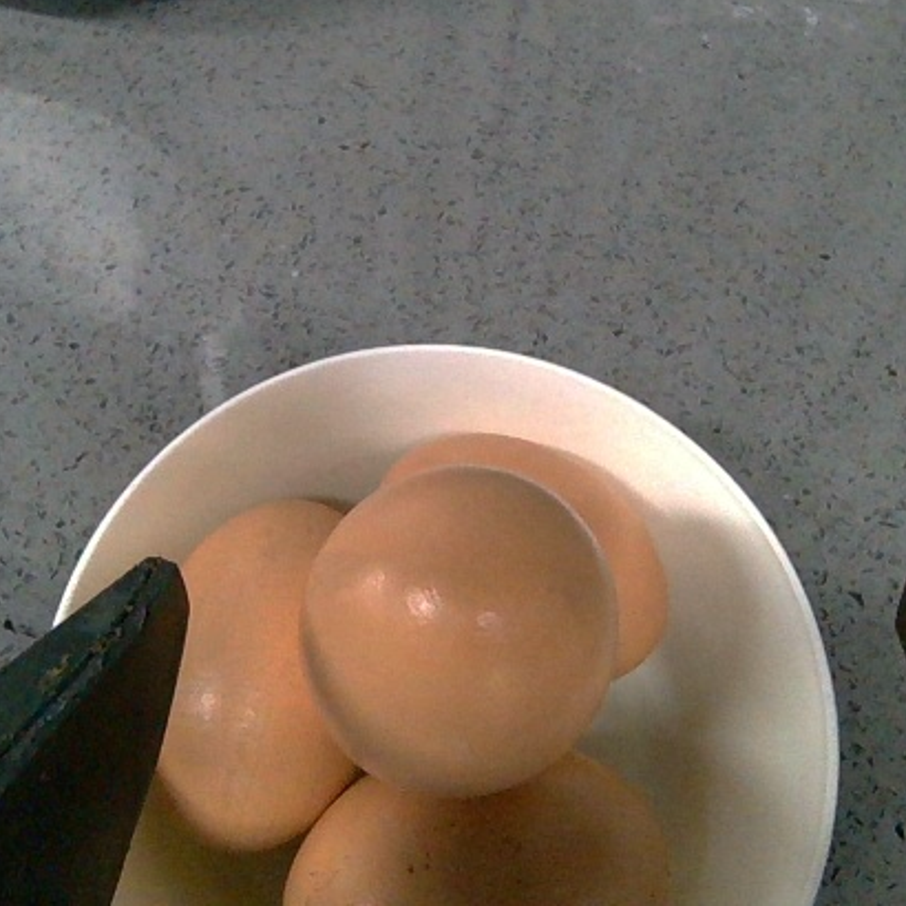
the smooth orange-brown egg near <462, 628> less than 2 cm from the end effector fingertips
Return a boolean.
True
